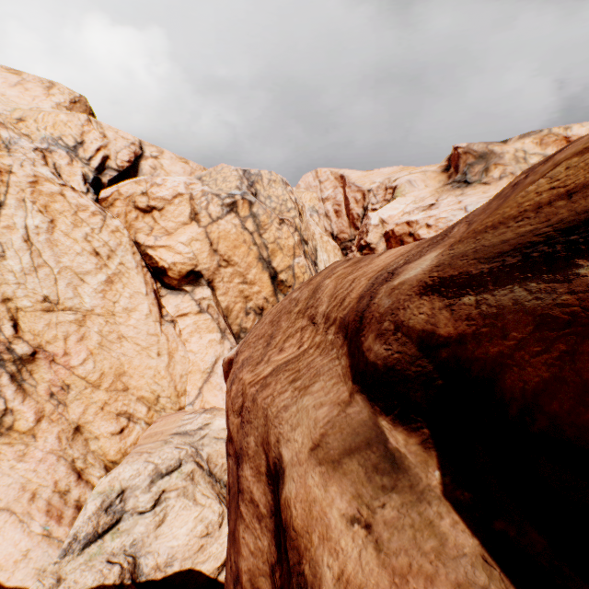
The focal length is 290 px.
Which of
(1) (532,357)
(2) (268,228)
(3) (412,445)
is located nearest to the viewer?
(1) (532,357)

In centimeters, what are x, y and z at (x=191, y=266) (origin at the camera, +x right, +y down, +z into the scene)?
(-849, -232, 2438)

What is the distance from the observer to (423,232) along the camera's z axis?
80.9 ft

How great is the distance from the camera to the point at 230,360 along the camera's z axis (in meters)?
8.83

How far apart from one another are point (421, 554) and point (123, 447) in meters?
18.2

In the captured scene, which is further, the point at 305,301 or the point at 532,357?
the point at 305,301

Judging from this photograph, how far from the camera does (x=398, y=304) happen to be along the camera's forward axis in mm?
3363

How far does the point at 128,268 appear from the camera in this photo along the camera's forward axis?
21.3 meters

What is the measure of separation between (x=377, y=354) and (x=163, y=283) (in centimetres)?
2483

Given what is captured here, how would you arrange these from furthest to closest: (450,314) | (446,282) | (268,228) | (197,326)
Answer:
(268,228) → (197,326) → (446,282) → (450,314)

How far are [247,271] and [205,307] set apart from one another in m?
5.73

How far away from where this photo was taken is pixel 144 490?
41.6 feet

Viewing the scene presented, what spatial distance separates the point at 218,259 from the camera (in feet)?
85.5

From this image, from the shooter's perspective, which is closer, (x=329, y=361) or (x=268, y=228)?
(x=329, y=361)

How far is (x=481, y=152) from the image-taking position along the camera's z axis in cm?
3191

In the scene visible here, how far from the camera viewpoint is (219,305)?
25531 millimetres

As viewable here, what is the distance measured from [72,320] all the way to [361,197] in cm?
3583

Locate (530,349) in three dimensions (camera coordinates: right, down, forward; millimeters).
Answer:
(1569, 364, 1958)

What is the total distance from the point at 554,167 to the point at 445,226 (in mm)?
23440

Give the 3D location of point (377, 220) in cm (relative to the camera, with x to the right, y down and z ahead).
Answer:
(920, -818, 3253)

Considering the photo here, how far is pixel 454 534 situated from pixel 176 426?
16500mm

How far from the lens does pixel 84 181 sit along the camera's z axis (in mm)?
22359
